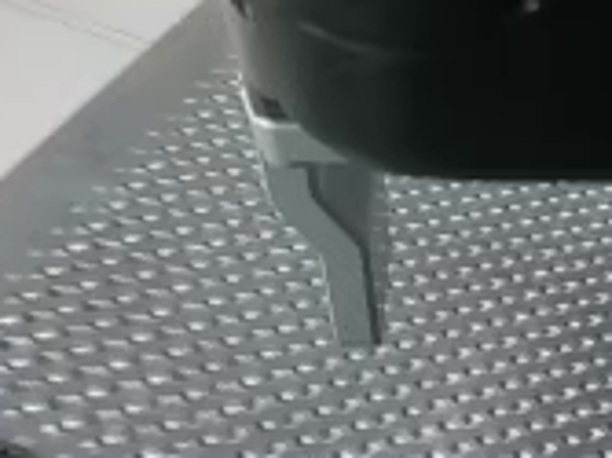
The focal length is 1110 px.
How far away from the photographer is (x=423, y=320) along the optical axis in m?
0.604

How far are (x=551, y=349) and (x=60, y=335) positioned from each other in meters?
0.252

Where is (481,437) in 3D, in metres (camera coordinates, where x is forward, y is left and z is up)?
(0.547, -0.087, -0.104)

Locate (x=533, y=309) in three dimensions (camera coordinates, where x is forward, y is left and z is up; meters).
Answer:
(0.615, -0.127, -0.045)

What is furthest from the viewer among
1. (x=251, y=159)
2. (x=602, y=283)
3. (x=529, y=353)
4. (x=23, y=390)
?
(x=251, y=159)

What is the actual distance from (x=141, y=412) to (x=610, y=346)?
0.250m

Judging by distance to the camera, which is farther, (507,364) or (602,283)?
(602,283)

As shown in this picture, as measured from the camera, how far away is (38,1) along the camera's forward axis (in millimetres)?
2001

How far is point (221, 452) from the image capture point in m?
0.532

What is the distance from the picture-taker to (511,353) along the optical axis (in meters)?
0.590

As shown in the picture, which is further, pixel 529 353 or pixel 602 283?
pixel 602 283

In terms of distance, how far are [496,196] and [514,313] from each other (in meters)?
0.098

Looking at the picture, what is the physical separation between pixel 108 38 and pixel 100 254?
1425 millimetres

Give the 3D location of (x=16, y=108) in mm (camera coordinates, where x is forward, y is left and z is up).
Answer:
(1823, 435, 184)

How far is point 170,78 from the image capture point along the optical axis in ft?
2.438

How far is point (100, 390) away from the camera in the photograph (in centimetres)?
55.4

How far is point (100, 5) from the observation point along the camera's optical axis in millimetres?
1953

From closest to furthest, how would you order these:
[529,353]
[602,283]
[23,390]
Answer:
[23,390] → [529,353] → [602,283]

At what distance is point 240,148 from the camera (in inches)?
27.48

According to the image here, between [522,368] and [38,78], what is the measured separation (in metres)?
1.436

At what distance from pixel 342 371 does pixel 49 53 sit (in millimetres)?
1478

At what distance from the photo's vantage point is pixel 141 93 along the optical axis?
727 mm
